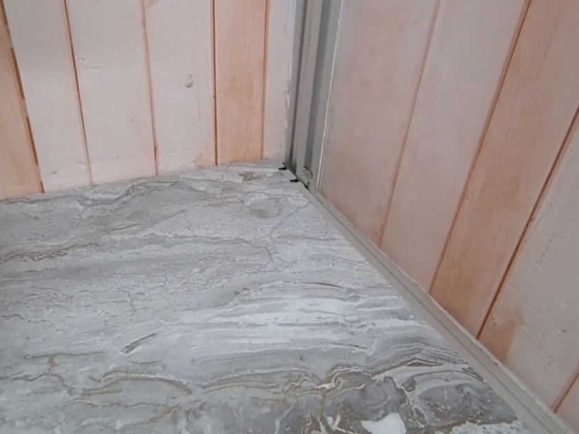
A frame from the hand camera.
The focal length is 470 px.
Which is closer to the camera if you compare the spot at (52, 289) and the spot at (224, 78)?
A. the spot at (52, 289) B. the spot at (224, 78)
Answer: A
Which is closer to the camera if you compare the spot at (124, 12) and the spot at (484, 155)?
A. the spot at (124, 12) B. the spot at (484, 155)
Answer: B
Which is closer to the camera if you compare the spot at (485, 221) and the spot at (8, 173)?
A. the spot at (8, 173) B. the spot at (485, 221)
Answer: B
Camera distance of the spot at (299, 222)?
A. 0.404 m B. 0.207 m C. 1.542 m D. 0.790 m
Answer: A
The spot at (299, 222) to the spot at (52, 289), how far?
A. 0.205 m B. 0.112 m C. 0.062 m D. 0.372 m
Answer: A
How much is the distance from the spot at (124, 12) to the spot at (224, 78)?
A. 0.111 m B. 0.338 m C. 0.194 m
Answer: A
